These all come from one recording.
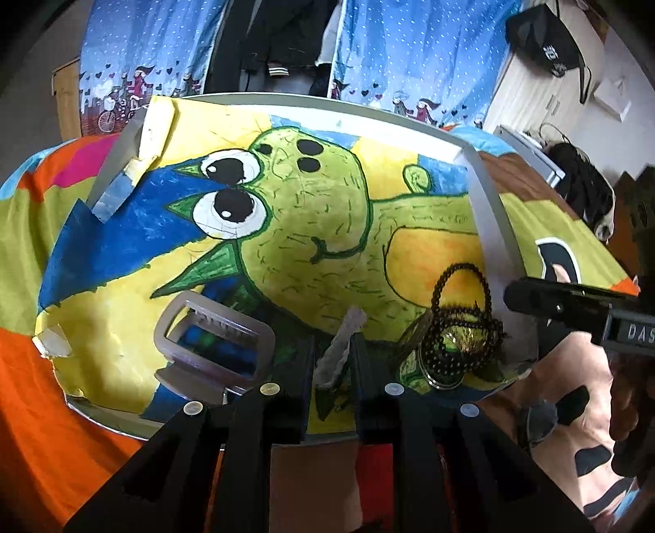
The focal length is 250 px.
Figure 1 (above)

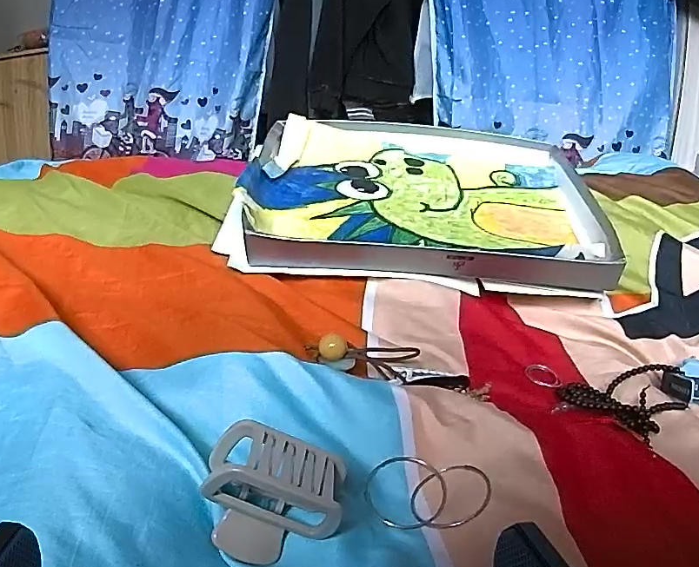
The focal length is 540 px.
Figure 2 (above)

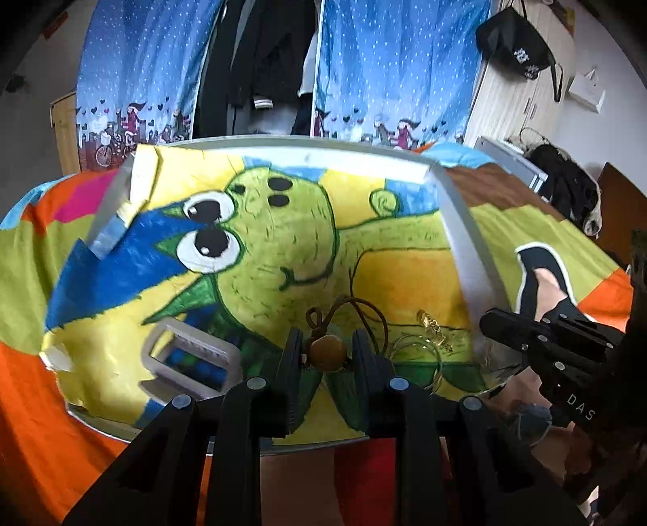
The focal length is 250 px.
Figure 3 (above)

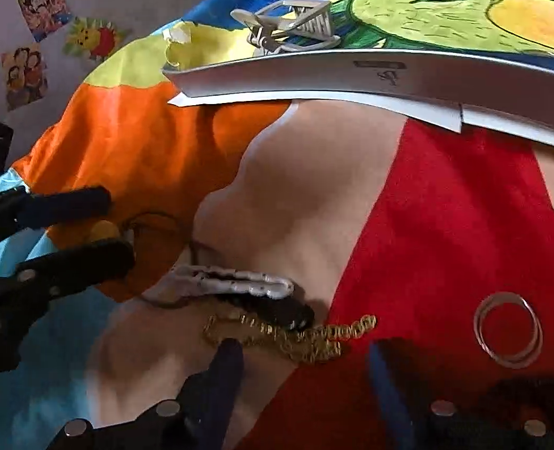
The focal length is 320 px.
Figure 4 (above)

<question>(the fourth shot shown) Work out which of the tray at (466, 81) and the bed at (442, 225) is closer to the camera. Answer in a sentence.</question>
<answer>In the depth comparison of the tray at (466, 81) and the bed at (442, 225), the closer one is the tray.</answer>
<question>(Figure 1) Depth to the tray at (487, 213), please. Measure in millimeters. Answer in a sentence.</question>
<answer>Seen from the camera, the tray at (487, 213) lies at a depth of 218 millimeters.</answer>
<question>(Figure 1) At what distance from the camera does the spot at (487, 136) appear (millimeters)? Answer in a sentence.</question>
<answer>The spot at (487, 136) sits 468 millimeters from the camera.</answer>
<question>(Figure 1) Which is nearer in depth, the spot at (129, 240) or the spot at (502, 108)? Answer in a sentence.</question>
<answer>Between the spot at (129, 240) and the spot at (502, 108), the one that comes first in depth is the spot at (129, 240).</answer>
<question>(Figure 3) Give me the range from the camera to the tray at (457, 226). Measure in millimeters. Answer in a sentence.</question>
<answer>The picture puts the tray at (457, 226) at a depth of 235 millimeters.</answer>
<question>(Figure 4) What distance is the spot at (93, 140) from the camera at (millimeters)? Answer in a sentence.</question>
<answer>Seen from the camera, the spot at (93, 140) lies at a depth of 327 millimeters.</answer>
